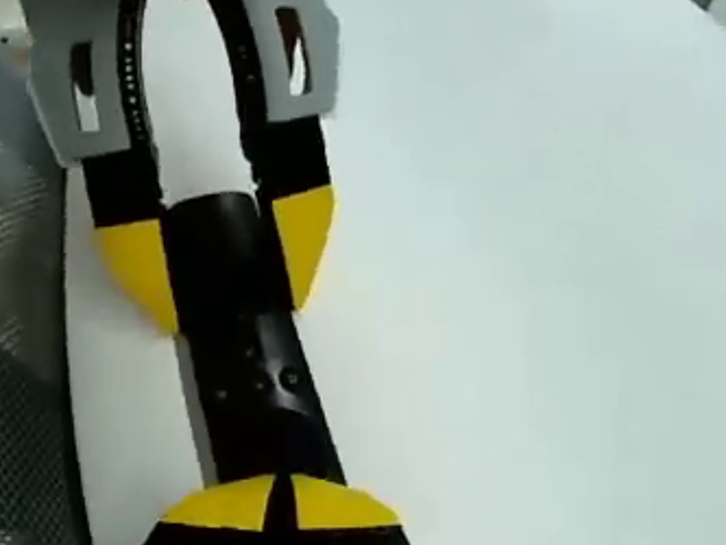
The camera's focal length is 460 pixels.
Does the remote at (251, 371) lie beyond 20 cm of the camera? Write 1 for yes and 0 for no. 0
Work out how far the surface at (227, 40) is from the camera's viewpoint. Approx. 12.8 cm.
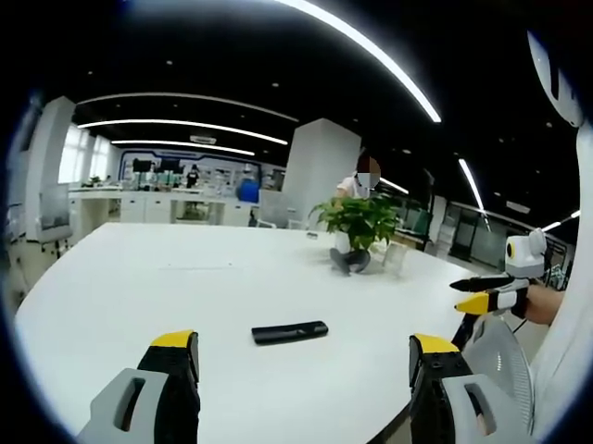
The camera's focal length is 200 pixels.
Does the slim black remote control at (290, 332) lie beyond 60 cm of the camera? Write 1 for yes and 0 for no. 0
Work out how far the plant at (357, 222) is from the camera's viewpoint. Approx. 76.6 cm.
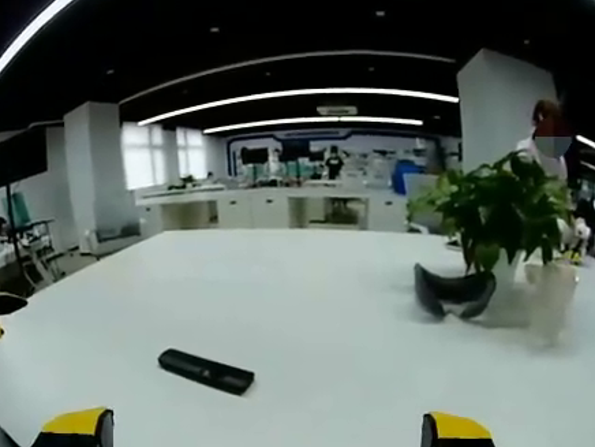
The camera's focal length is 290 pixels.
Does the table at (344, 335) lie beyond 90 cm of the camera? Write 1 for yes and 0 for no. 0
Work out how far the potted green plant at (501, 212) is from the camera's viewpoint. Approx. 43.6 cm.
